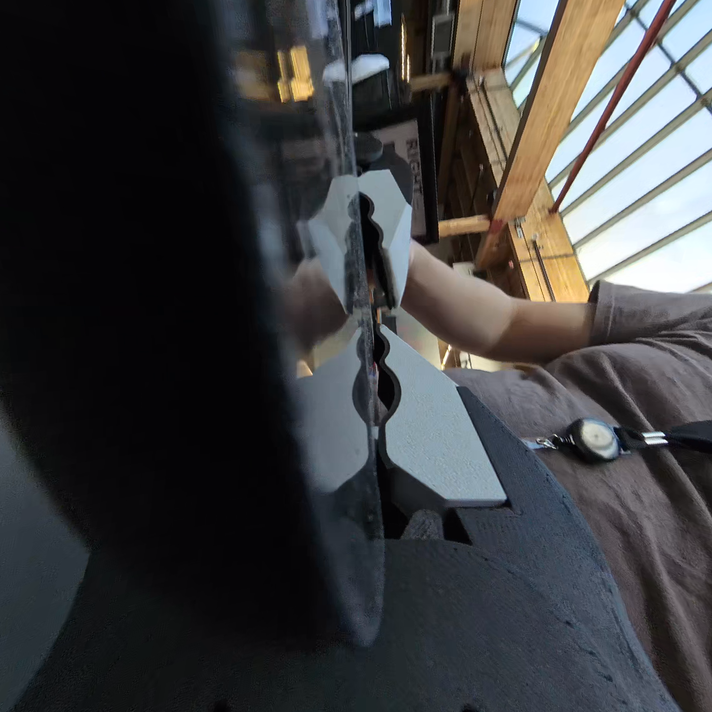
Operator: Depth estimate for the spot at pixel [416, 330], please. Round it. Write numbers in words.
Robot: Four hundred thirty-seven centimetres
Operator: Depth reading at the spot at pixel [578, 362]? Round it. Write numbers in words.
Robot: Thirty centimetres
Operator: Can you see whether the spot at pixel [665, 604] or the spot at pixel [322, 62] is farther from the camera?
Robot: The spot at pixel [665, 604]
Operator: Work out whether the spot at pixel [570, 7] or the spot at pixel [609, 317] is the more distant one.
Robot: The spot at pixel [570, 7]
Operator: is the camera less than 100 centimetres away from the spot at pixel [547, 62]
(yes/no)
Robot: No
